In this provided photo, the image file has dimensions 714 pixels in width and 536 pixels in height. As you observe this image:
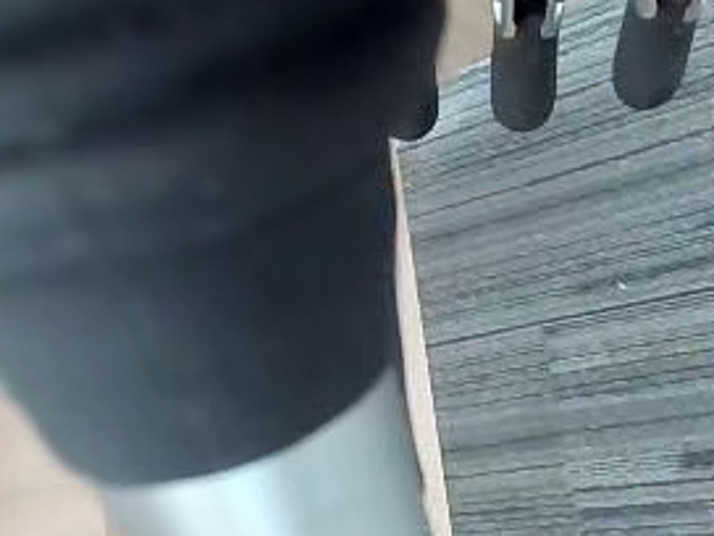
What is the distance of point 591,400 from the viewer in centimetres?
61.1

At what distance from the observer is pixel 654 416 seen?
583mm

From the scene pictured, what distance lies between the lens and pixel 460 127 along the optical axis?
695 mm

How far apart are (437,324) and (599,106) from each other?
0.23 metres

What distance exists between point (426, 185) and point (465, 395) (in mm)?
190

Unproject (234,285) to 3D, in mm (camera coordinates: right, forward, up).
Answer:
(-8, 53, -1)

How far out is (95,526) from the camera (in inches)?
31.34

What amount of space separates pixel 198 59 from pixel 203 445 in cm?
2.6

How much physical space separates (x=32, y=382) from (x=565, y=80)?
63.7 cm

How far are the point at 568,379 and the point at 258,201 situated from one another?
1.988ft

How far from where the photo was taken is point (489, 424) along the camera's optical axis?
66.0 centimetres

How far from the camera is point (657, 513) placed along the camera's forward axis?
57.5 cm

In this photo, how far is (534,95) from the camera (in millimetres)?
187

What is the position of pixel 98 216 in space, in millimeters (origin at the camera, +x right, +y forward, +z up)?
(-15, 48, 3)

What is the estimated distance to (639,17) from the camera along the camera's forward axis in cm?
15.8

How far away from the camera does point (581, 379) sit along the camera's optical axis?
0.62 metres

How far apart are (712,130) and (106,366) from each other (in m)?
0.60

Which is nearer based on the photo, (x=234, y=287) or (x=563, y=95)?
(x=234, y=287)

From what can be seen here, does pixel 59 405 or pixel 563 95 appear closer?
pixel 59 405

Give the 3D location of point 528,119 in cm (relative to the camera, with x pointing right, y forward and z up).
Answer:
(4.2, 19.5, 3.7)
